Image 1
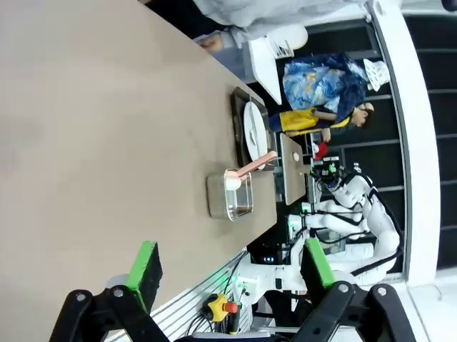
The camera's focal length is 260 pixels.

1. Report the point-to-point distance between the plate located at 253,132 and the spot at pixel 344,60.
140 centimeters.
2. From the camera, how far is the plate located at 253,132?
96 centimeters.
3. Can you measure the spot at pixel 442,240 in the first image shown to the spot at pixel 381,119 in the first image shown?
249 centimeters.
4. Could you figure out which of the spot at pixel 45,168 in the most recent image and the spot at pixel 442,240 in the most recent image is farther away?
The spot at pixel 442,240 in the most recent image.
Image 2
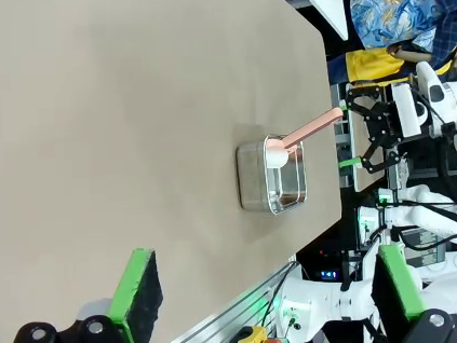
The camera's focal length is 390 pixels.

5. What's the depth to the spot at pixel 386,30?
180 centimeters.
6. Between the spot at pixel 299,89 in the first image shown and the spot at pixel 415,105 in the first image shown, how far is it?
329 centimeters.
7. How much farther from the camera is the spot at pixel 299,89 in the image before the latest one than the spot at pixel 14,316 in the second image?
162 centimeters.
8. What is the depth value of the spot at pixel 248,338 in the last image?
83 centimeters.
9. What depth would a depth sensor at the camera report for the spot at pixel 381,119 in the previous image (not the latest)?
405 centimeters.
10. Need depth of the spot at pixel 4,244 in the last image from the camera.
28 centimeters.
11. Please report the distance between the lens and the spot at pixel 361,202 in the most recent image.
214 centimeters.
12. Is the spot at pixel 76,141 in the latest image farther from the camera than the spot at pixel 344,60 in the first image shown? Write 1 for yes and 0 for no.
0
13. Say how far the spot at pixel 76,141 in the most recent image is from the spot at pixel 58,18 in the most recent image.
12 centimeters.
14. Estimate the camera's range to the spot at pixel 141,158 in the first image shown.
42 centimeters.
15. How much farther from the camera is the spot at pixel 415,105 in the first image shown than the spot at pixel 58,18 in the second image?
329 centimeters.
